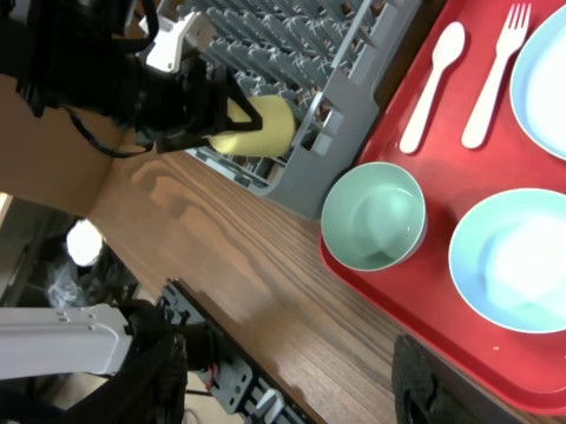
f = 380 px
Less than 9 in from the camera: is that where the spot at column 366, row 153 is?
No

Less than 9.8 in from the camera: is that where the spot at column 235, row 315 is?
No

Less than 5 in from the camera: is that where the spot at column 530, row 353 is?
No

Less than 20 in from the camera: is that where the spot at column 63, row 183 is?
No

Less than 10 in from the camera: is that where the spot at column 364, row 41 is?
No

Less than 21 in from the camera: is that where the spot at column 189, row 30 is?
Yes

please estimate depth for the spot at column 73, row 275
About 73.6 in

